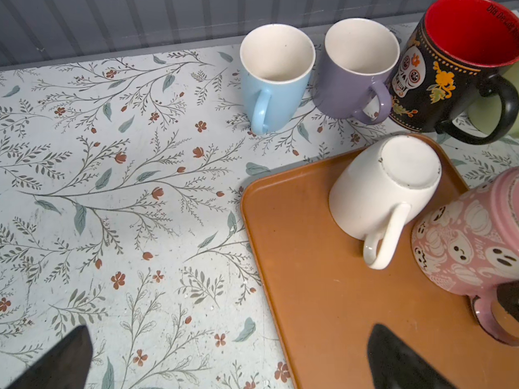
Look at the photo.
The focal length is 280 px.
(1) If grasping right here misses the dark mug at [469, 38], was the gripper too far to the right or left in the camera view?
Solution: Left.
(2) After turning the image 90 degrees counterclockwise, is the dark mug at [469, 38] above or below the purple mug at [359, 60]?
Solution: Above.
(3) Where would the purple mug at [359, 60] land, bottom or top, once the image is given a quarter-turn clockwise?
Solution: Bottom.
